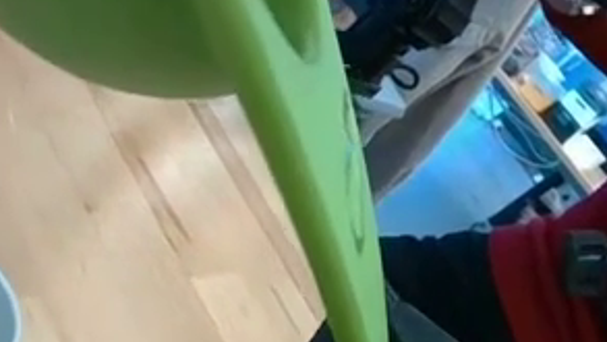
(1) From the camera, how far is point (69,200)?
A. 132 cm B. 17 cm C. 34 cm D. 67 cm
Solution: C
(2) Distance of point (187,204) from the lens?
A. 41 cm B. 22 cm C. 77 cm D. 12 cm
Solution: A
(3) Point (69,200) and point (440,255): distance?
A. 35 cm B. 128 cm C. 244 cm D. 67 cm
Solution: D
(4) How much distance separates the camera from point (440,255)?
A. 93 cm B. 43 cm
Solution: A
